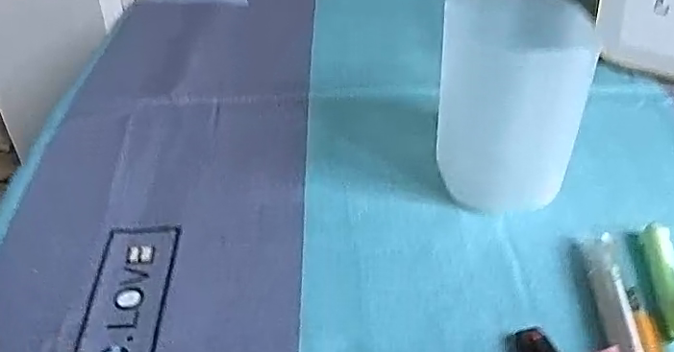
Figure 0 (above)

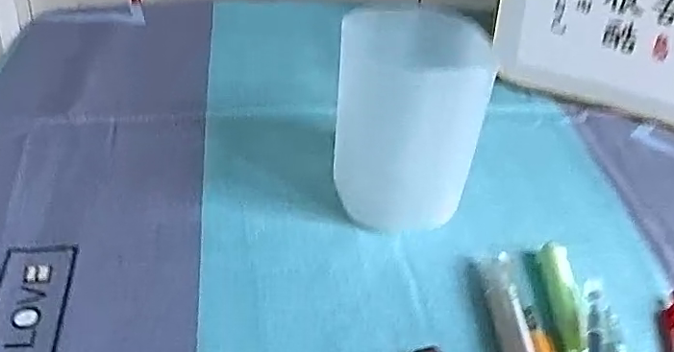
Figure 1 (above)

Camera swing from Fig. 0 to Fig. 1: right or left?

right

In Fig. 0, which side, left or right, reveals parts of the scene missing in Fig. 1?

left

